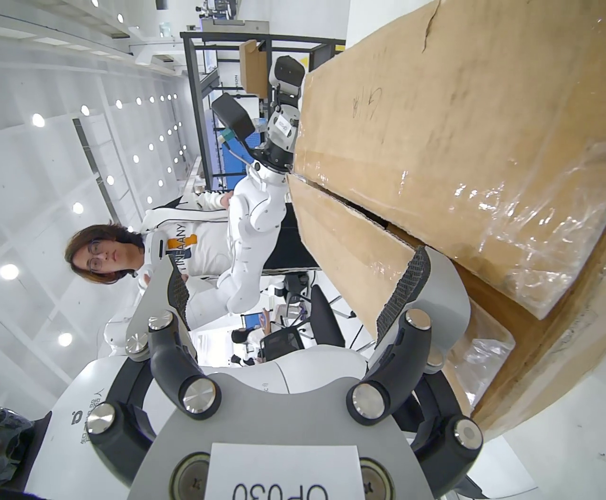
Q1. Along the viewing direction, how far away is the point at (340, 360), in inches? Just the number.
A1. 18.9

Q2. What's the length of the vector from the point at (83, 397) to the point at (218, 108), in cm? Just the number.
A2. 49.0

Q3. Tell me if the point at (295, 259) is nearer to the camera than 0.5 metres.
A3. no

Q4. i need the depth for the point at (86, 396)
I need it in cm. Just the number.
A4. 33.7

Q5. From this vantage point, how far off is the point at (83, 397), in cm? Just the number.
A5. 33.6

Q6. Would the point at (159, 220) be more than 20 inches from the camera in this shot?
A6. yes

